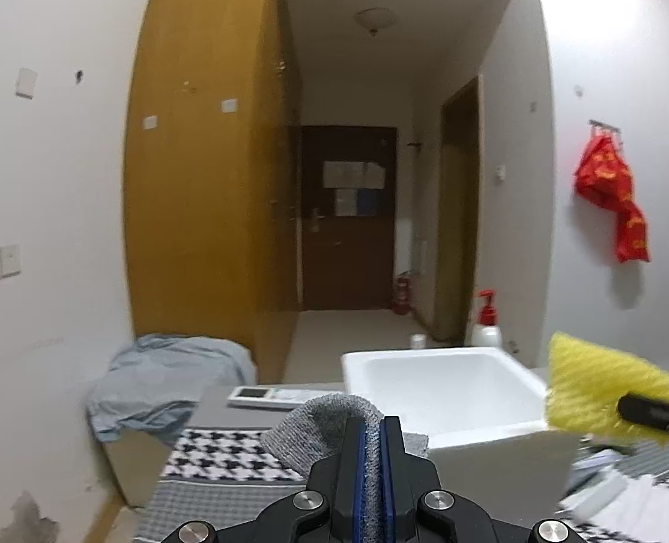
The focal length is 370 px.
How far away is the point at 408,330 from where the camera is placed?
134.49 inches

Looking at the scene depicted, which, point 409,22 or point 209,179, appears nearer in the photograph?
point 209,179

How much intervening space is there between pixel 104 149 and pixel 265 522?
1.600 meters

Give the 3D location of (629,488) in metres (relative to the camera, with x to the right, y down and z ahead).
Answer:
(0.364, 0.255, 0.288)

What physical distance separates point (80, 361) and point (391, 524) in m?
1.392

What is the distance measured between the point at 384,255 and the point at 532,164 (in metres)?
2.592

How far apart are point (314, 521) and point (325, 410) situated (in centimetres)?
5.7

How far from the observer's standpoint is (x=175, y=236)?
1.471 meters

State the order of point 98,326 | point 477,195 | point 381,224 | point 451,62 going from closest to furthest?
1. point 98,326
2. point 477,195
3. point 451,62
4. point 381,224

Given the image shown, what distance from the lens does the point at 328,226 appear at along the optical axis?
13.205 ft

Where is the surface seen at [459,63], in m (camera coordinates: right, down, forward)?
(0.890, -1.633, 2.400)

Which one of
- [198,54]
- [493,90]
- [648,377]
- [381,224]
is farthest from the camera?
[381,224]

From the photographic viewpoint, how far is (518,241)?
171.0 centimetres

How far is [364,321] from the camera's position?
145.30 inches

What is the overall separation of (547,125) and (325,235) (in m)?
2.861

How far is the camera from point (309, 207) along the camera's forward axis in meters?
3.994

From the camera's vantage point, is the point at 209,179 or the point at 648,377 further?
the point at 209,179

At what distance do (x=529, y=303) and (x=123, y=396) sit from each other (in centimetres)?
176.6

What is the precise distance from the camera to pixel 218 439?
1.565 ft

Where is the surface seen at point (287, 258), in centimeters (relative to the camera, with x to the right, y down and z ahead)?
(-37.0, -10.9, 294.4)

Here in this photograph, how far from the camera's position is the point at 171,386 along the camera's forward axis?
3.767ft

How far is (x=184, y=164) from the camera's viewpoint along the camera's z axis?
4.683 ft
